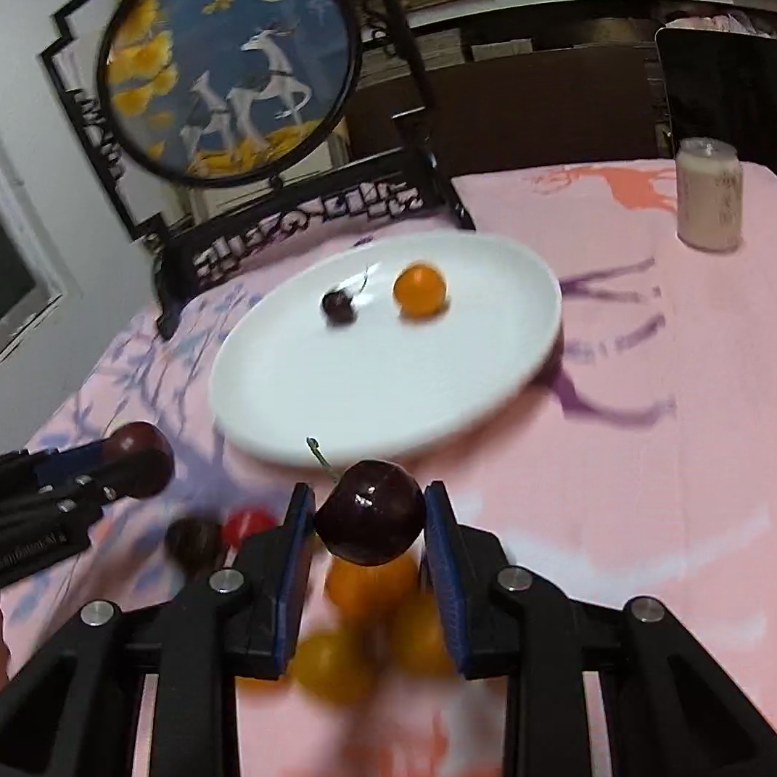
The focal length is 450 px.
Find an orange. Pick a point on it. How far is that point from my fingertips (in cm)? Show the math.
Where the fingertips would meet: pixel (376, 506), depth ≈ 12.9 cm
Orange: pixel (421, 290), depth ≈ 32.4 cm
Ahead = object depth − fingertip depth = 32.4 − 12.9 = 19.5 cm
Right of the fingertips ≈ 3.4 cm
Down from the fingertips ≈ -10.5 cm
Straight-line distance = √(ahead² + right² + down²) = √(19.5² + 3.4² + (-10.5)²) = 22.4 cm
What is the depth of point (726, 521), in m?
0.149
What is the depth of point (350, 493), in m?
0.116
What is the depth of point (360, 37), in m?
0.377
